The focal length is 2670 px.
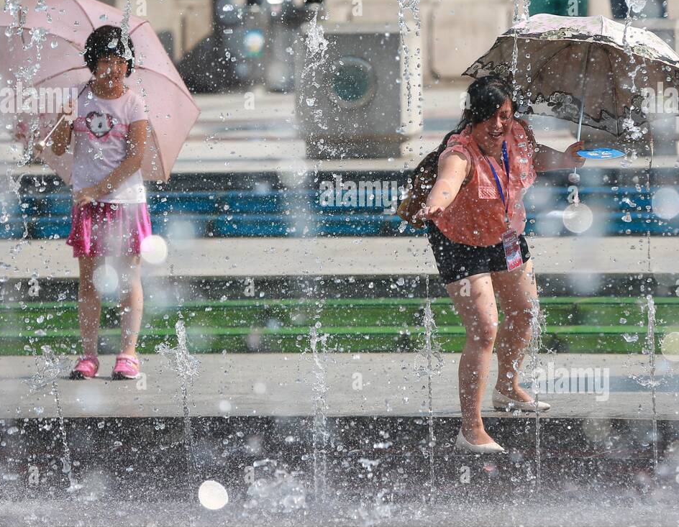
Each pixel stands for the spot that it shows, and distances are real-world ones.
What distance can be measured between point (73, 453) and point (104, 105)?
6.24ft

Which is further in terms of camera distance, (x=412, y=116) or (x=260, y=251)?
(x=412, y=116)

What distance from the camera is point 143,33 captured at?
1148cm

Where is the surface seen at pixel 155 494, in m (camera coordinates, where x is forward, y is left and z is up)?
(8.83, 0.61, -0.76)

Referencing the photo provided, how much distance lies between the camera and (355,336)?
1279 cm

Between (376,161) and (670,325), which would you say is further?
(376,161)

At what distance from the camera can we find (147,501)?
8711mm

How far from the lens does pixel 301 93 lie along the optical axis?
21.6 meters

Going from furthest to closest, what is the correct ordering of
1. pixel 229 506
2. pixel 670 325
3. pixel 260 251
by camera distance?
1. pixel 260 251
2. pixel 670 325
3. pixel 229 506

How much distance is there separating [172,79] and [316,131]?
1008cm

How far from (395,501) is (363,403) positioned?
5.66ft

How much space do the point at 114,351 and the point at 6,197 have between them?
5759mm

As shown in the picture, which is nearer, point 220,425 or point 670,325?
point 220,425

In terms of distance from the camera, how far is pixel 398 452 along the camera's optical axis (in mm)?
9399

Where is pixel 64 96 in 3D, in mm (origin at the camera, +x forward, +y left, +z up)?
(11336, 1169, 709)

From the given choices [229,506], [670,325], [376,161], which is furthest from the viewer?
[376,161]

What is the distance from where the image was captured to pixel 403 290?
14.3m

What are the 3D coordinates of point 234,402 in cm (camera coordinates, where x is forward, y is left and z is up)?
(1057, 41, -55)

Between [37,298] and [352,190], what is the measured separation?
3.94 m

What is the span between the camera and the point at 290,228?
1699 centimetres

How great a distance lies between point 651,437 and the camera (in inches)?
373

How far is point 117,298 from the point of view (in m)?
12.9

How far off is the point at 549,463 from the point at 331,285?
17.4 ft
